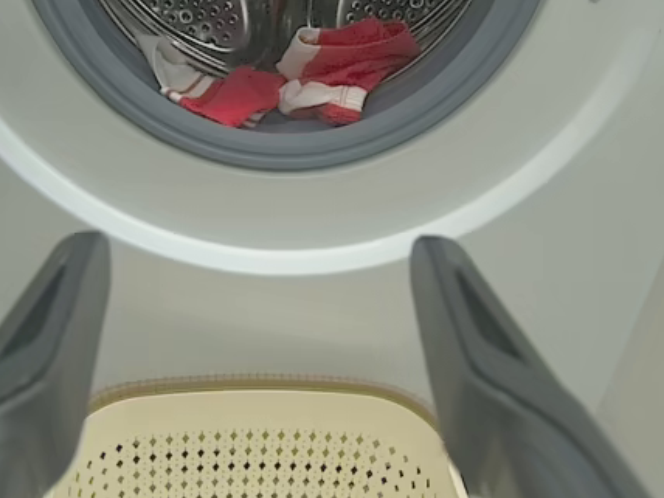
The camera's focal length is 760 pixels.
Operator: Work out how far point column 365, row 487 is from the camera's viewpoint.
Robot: Estimated at 60.9 centimetres.
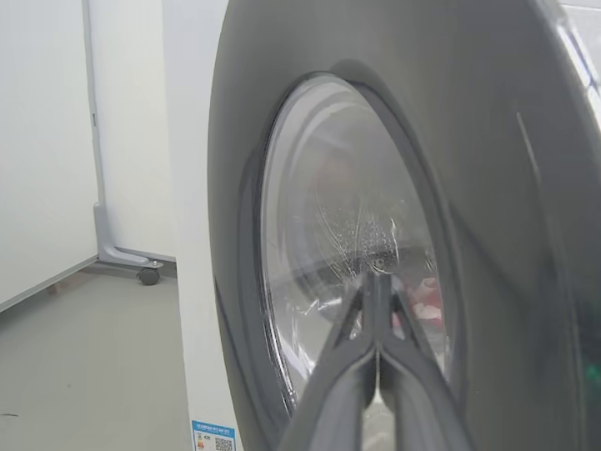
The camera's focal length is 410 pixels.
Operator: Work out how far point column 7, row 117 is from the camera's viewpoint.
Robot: Estimated at 98.7 centimetres.
